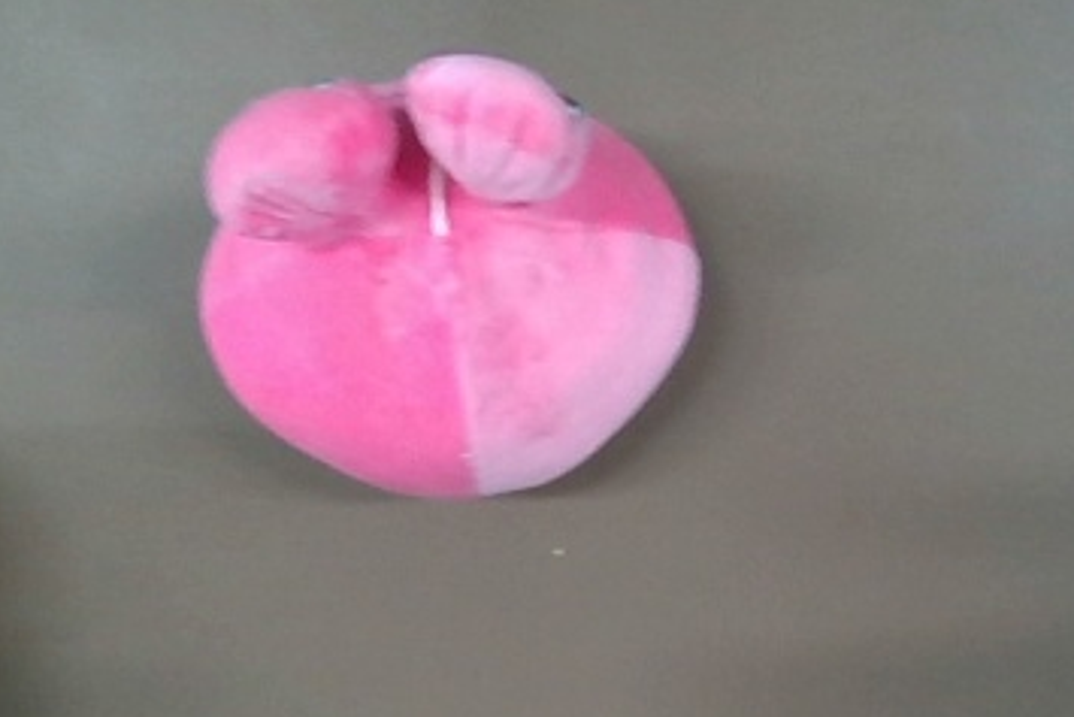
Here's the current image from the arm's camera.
- Camera distance of the toy?
- Estimated at 0.391 m.
- For my lab report, what is the width of the toy?
- That'd be about 0.190 m.
